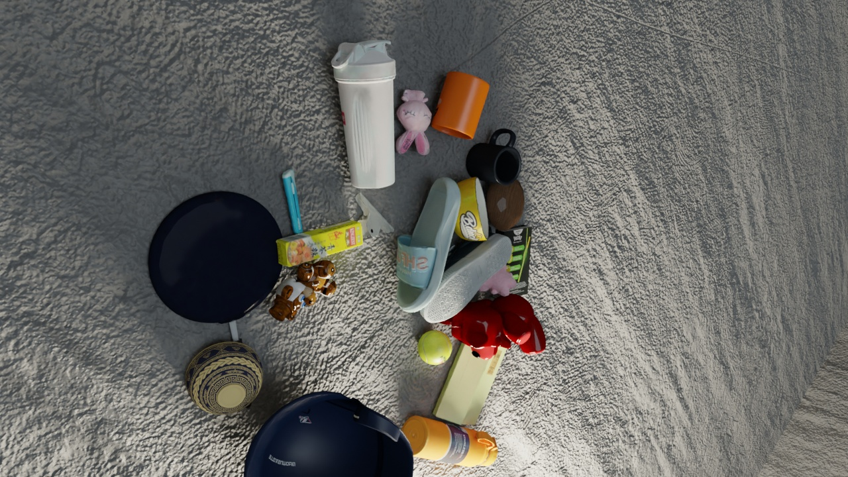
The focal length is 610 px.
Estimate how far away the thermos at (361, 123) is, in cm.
94.7
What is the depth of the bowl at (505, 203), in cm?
120.0
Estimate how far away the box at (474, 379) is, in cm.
126.8
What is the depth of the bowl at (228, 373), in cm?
90.7
